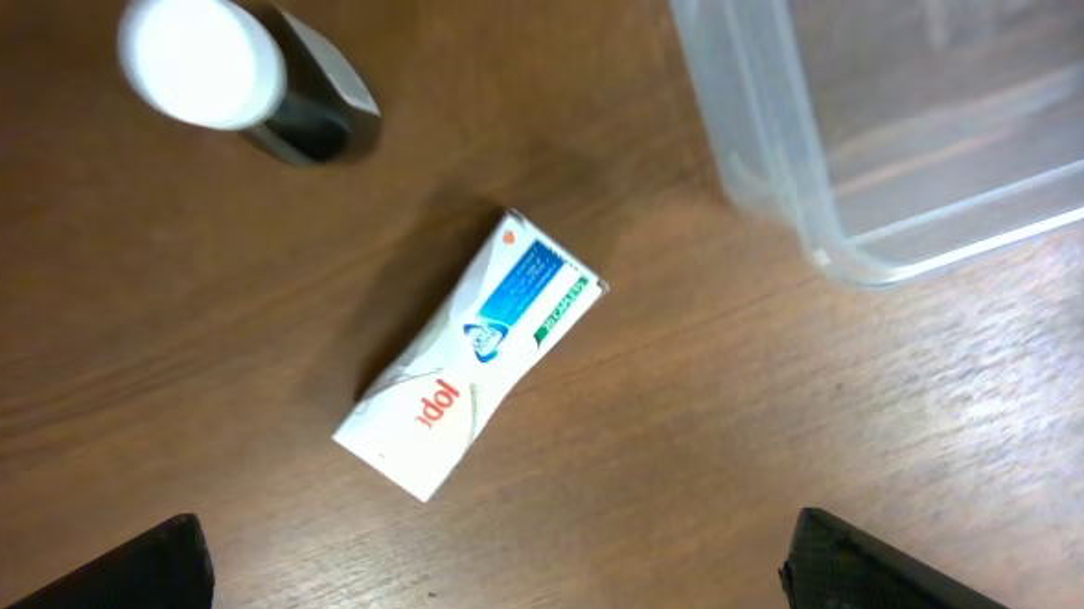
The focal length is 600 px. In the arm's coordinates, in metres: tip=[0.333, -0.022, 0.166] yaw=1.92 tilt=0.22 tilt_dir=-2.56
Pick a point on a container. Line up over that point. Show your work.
Container: at (897, 109)
Where the gripper would land: (521, 332)
Gap right in the image: about 0.150 m
Gap up in the image: about 0.088 m
Image right, in the arm's axes = (cos(yaw), sin(yaw)) = (cos(1.92), sin(1.92)) = (-0.342, 0.940)
Image up, in the arm's axes = (-sin(yaw), cos(yaw)) = (-0.940, -0.342)
Move = gap right * image right + gap up * image up = 0.150 * (-0.342, 0.940) + 0.088 * (-0.940, -0.342) = (-0.134, 0.111) m
Goal = tip + move = (0.333, -0.022) + (-0.134, 0.111) = (0.199, 0.089) m
Length of the move = sqrt((-0.134)^2 + 0.111^2) = 0.174 m
Lined up before moving (within 0.02 m)? 0.174 >= 0.02, so no
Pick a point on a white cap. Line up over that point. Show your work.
White cap: at (197, 48)
Where the gripper would land: (521, 332)
Gap right in the image: about -0.075 m
Gap up in the image: about 0.087 m
Image right, in the arm's axes = (cos(yaw), sin(yaw)) = (cos(1.92), sin(1.92)) = (-0.342, 0.940)
Image up, in the arm's axes = (-sin(yaw), cos(yaw)) = (-0.940, -0.342)
Move = gap right * image right + gap up * image up = -0.075 * (-0.342, 0.940) + 0.087 * (-0.940, -0.342) = (-0.056, -0.100) m
Goal = tip + move = (0.333, -0.022) + (-0.056, -0.100) = (0.277, -0.122) m
Length of the move = sqrt((-0.056)^2 + (-0.100)^2) = 0.115 m
Lined up before moving (within 0.02 m)? 0.115 >= 0.02, so no
